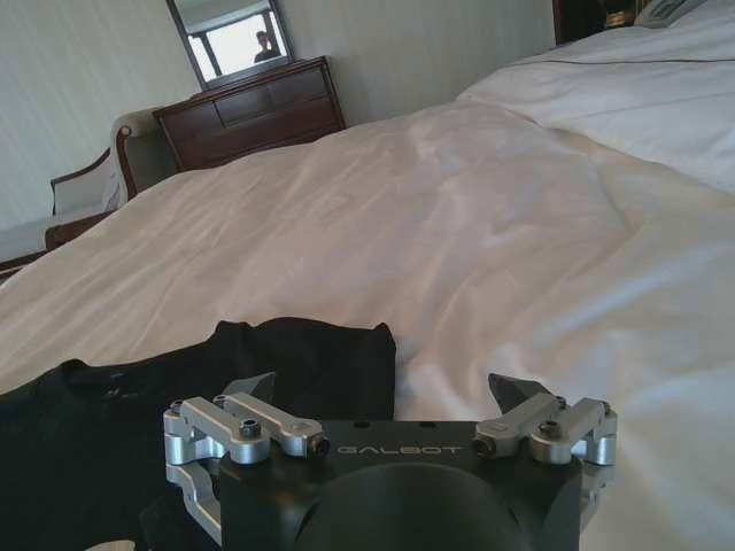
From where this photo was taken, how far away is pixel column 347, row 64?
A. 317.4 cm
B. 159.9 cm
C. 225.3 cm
A

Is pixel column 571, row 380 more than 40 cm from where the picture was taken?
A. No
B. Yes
A

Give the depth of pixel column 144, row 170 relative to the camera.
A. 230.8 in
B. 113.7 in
B

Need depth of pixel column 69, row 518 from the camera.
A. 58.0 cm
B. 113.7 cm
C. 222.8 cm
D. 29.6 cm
D

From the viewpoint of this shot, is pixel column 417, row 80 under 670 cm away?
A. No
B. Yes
B

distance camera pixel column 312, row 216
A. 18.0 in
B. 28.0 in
B

